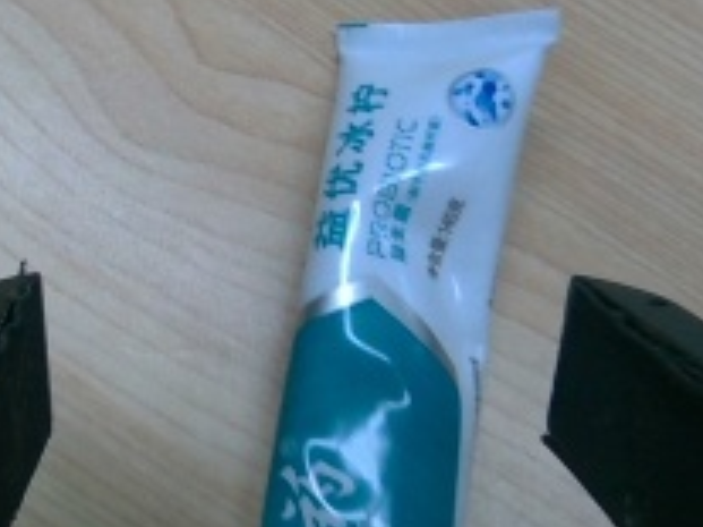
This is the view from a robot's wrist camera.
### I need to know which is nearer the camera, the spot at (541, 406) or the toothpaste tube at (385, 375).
the toothpaste tube at (385, 375)

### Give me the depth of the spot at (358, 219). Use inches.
5.4 in

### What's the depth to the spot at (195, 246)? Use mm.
151 mm

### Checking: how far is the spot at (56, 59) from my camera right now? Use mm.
156 mm

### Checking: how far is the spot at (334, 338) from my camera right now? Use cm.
13.2 cm

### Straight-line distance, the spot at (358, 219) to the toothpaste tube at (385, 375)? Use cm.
2.9 cm

